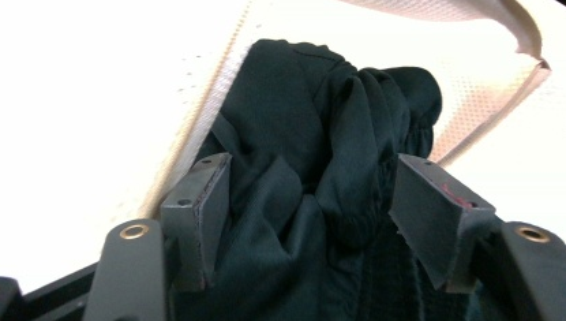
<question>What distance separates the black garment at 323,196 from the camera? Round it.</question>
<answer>10 centimeters</answer>
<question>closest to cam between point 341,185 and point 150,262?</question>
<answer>Point 150,262</answer>
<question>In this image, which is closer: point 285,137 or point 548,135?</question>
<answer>Point 285,137</answer>
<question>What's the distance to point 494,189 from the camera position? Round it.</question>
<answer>21 centimeters</answer>
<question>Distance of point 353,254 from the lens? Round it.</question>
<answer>10 centimeters</answer>
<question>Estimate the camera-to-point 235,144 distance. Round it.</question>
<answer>12 centimeters</answer>
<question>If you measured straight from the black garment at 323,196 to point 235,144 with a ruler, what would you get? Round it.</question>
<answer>4 centimeters</answer>
